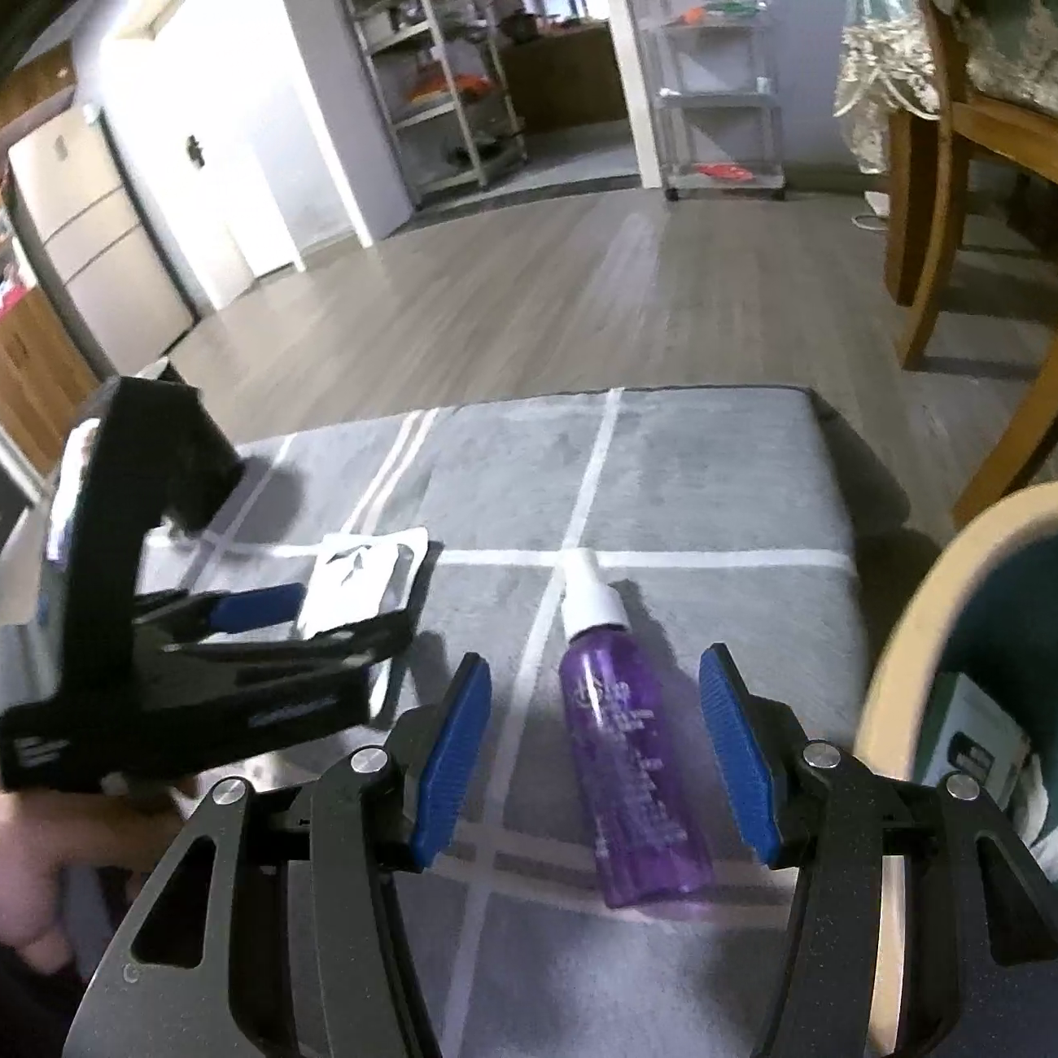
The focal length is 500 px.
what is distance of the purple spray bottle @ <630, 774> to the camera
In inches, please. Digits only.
5.0

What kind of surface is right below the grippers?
A grey cloth with pale stripes

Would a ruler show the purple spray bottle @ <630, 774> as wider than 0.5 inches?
yes

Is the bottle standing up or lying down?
Lying on its side

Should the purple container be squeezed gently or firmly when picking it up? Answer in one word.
Gently

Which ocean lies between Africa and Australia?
The Indian Ocean

